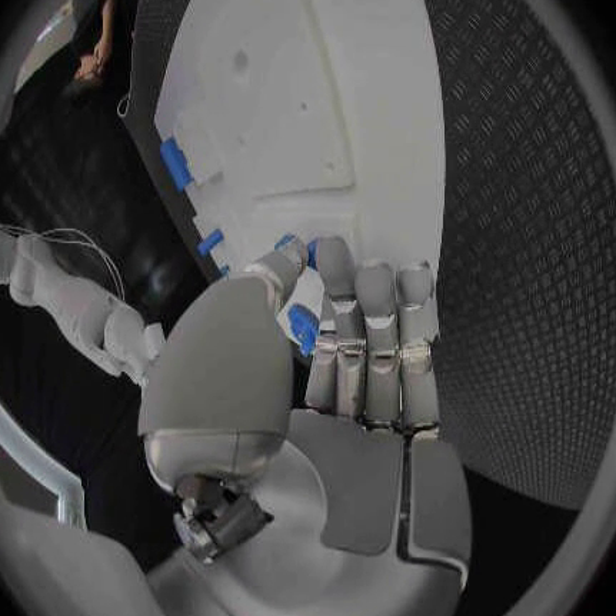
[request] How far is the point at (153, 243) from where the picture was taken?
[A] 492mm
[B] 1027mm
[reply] [A]
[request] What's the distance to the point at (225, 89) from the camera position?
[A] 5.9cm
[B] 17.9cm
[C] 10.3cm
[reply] [C]
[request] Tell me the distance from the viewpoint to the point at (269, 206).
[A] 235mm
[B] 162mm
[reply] [B]
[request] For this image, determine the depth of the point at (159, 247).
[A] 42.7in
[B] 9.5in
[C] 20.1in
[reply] [C]
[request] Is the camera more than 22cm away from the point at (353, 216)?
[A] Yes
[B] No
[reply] [B]
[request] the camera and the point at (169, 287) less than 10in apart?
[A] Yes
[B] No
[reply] [B]
